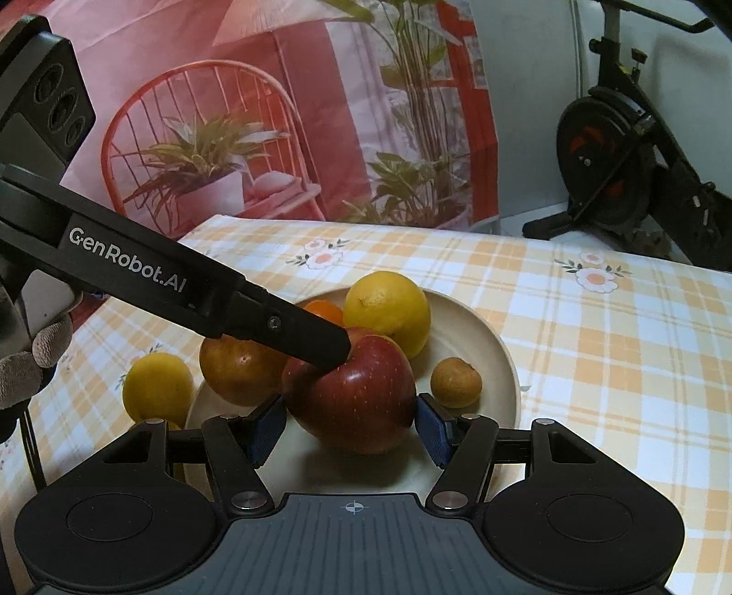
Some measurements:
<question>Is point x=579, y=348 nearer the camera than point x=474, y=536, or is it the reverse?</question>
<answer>Point x=474, y=536</answer>
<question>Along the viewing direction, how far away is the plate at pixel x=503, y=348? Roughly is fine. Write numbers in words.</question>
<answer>Seventeen centimetres</answer>
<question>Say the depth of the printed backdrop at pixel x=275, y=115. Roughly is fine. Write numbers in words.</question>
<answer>Fifty-seven centimetres</answer>
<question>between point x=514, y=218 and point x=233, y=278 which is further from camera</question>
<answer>Point x=514, y=218</answer>
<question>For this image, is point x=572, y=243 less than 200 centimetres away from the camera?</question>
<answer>Yes</answer>
